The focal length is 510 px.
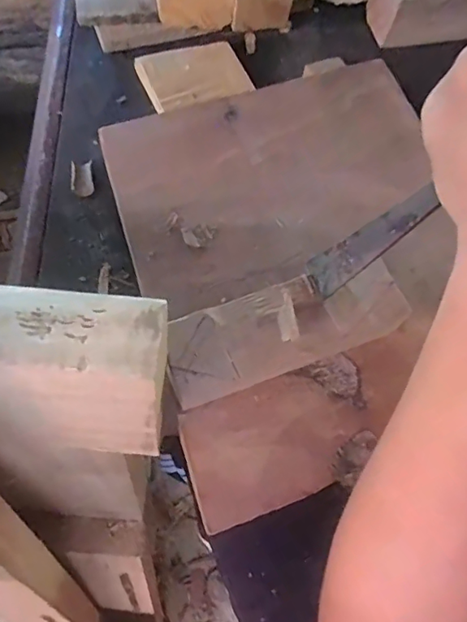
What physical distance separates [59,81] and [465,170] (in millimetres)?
318

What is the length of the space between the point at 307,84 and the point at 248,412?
242 millimetres

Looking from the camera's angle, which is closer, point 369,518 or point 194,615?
point 369,518

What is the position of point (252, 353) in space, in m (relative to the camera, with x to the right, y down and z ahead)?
(0.010, 0.022, 0.261)

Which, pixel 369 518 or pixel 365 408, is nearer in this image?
pixel 369 518

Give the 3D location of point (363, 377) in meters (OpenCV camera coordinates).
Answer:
(0.073, 0.038, 0.297)

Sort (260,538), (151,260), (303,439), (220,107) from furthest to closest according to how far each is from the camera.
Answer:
(260,538), (220,107), (151,260), (303,439)

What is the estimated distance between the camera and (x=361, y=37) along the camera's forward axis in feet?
1.400

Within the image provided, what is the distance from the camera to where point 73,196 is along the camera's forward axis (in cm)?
34.4

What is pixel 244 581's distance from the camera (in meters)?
0.446

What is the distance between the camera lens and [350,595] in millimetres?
231

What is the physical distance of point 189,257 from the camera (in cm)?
31.4

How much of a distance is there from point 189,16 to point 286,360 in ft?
0.923

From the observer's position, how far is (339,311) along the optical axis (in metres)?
0.277

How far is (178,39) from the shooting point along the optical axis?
403 mm

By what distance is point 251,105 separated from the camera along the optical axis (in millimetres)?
361

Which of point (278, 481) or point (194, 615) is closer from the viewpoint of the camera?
point (278, 481)

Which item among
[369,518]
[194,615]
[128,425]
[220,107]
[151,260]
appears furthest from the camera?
[194,615]

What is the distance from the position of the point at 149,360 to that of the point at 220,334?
0.067 meters

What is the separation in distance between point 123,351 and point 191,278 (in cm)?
11.5

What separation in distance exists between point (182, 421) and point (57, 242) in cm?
14.9

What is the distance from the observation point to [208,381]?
0.254 meters

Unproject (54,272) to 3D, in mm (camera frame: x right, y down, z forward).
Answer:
(-115, -25, 324)
